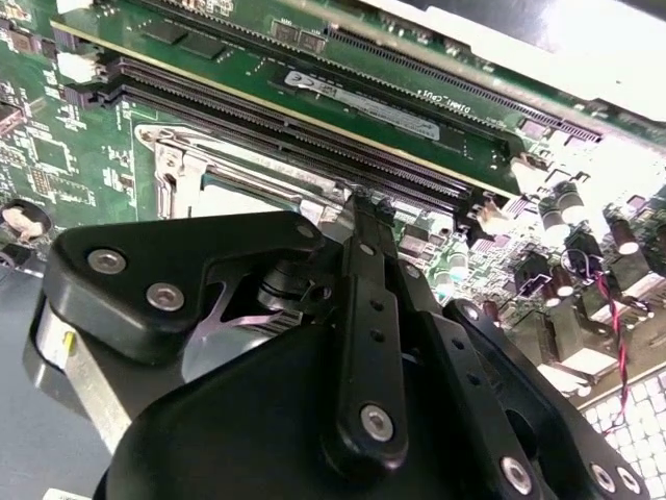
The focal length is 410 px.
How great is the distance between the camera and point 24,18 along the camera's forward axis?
0.14 m

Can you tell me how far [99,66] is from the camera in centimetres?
13.1

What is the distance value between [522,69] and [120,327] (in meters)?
0.07

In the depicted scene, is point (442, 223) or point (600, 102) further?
point (442, 223)

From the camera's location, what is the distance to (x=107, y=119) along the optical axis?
16.2 cm

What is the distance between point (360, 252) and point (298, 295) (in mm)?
24

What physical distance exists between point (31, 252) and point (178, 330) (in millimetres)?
225

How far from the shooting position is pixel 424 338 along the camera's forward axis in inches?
3.70

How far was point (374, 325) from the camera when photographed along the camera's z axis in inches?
3.29

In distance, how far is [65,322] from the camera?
0.232 ft

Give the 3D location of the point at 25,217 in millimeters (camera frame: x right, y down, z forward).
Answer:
(-153, -15, 204)

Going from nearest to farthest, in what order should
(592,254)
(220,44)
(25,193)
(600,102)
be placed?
(600,102), (220,44), (592,254), (25,193)

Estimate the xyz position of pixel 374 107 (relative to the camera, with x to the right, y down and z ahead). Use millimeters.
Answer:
(13, -41, 121)

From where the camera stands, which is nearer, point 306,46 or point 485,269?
point 306,46

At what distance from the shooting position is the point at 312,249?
112 millimetres

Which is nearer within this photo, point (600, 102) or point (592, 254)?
point (600, 102)

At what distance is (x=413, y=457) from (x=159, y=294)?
0.05m

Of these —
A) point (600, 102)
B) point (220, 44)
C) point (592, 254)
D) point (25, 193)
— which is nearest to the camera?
point (600, 102)

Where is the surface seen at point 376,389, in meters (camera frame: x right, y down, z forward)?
(0.007, 0.023, 0.068)

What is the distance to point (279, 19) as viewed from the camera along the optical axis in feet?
0.41

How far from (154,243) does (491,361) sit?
0.279 ft

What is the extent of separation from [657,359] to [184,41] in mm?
193

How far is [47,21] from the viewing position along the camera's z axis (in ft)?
0.45
